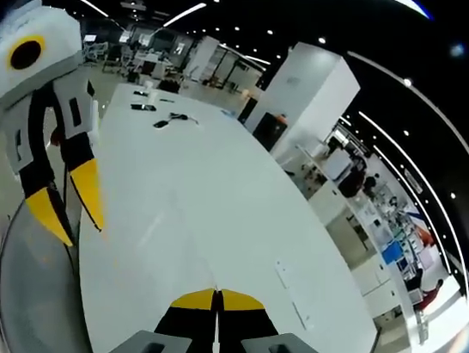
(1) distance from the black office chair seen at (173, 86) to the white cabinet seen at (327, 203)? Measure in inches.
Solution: I get 177.5 inches.
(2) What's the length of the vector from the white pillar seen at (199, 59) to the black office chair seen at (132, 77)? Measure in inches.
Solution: It's about 114.2 inches.
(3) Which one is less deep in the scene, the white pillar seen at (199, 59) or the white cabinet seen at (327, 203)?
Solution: Should be the white cabinet.
